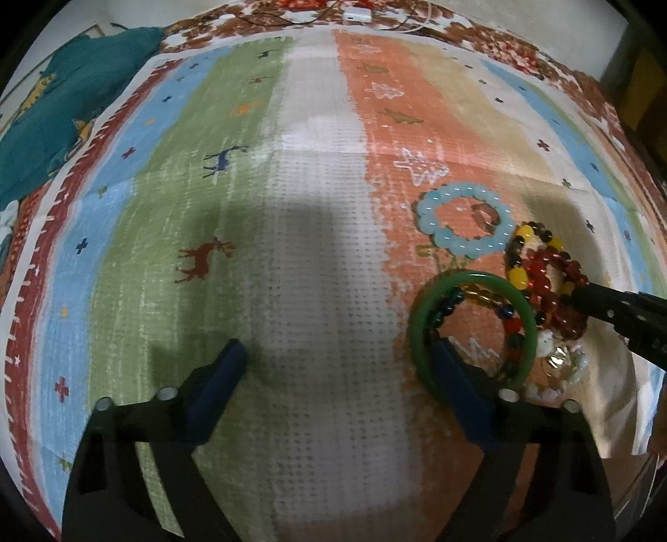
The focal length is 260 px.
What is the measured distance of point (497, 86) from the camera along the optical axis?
0.28 metres

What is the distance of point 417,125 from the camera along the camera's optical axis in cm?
19.0

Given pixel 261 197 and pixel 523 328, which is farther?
pixel 261 197

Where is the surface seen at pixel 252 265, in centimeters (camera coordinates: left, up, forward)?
(4.4, 0.5, 12.8)

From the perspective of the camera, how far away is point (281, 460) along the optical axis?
89mm

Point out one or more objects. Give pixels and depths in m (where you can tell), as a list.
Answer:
- green bangle [471, 329]
- teal cushion [62, 112]
- multicoloured bead bracelet [510, 323]
- striped patterned cloth [316, 249]: 0.134 m
- dark red bead bracelet [554, 292]
- pale blue bead bracelet [463, 219]

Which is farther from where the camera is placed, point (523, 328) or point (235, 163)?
point (235, 163)

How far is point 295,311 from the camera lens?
119 mm

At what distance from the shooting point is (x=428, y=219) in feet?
0.48

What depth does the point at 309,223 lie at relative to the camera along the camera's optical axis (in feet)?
0.46

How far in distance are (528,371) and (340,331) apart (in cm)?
10.4

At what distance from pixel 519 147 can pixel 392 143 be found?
16.1 cm

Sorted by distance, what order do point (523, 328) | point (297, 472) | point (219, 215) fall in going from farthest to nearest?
point (219, 215) → point (523, 328) → point (297, 472)

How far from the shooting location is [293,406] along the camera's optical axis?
0.10 meters

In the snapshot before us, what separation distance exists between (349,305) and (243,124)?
0.17 metres

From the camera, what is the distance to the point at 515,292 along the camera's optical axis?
122 mm

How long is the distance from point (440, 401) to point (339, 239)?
9.8 cm

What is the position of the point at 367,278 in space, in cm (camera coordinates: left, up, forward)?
(-1.5, -0.2, 12.9)
